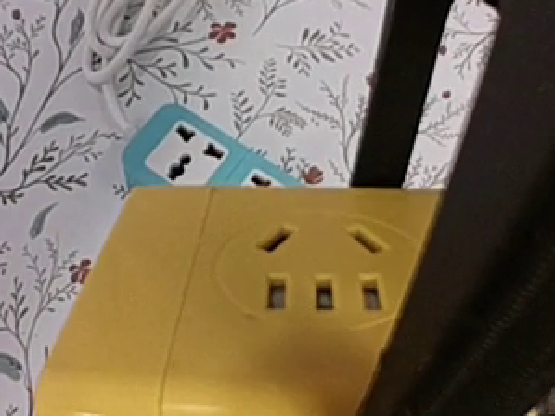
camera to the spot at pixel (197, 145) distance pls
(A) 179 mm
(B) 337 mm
(B) 337 mm
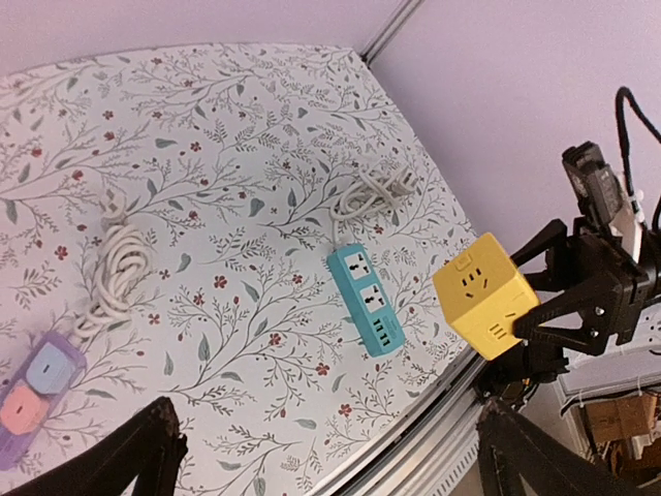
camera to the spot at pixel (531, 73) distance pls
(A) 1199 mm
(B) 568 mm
(B) 568 mm
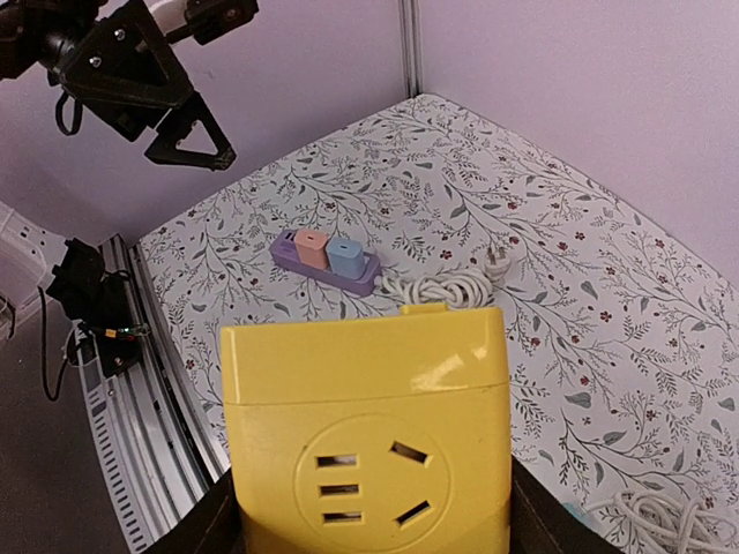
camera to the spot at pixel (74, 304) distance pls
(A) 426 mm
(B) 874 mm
(A) 426 mm
